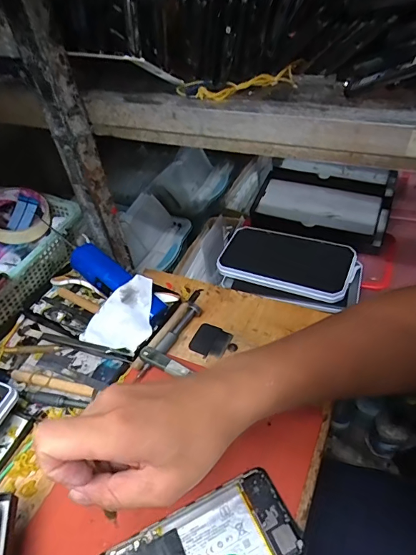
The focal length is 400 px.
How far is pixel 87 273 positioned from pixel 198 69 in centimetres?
25.1

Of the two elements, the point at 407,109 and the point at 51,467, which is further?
the point at 407,109

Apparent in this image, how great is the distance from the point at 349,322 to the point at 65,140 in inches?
12.70

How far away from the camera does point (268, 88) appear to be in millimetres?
372

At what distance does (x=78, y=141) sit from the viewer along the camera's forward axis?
40.8cm

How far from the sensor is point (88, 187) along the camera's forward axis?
44.4cm

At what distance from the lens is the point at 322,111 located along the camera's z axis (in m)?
0.326

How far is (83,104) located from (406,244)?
0.446 metres

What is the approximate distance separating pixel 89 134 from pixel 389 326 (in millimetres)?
338

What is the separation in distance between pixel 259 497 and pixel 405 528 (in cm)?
22.3

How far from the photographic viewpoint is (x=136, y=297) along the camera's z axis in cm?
45.1

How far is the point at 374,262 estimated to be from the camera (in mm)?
541

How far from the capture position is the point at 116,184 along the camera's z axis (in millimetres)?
865

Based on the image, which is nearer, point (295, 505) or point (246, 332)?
point (295, 505)

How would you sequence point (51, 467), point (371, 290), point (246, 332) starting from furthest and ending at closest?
point (371, 290) → point (246, 332) → point (51, 467)

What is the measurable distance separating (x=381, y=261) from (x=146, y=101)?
0.363m

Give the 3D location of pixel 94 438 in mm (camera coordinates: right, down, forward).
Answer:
(-67, 95, 237)

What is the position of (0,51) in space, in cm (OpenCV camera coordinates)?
(-22.8, -24.8, 44.1)

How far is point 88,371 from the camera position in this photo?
0.446 meters

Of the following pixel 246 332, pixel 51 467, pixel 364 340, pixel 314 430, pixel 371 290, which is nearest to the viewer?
pixel 51 467

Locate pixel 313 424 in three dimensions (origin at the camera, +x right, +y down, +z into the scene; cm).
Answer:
(9.9, 13.8, 37.6)

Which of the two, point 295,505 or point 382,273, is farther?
point 382,273

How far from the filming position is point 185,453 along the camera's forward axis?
9.98 inches
